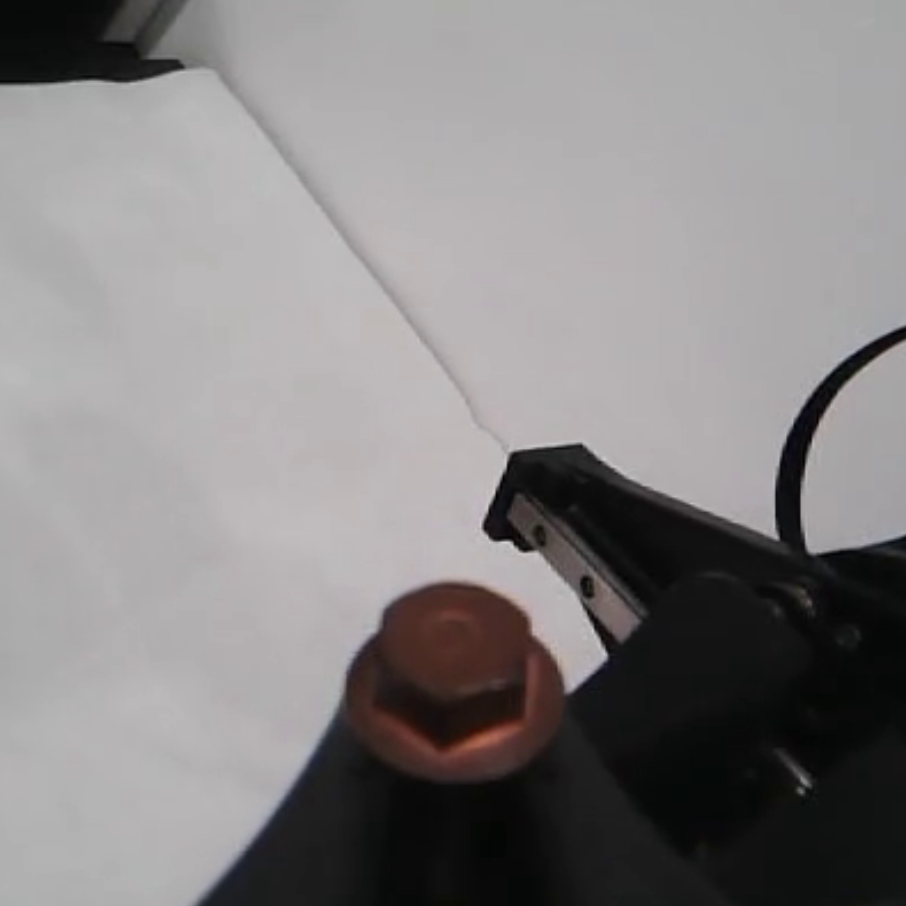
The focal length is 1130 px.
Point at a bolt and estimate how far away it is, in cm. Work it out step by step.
Location: (455, 680)
Edge pixels: (406, 771), (515, 604)
Apparent span = √((515 - 406)² + (771 - 604)²) = 199 px
Physical span ≈ 1.7 cm
Depth = focal length · physical span / apparent span = 1130 · 1.7 / 199 = 9.7 cm
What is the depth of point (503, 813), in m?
0.096
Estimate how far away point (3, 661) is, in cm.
42.4
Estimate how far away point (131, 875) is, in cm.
41.6
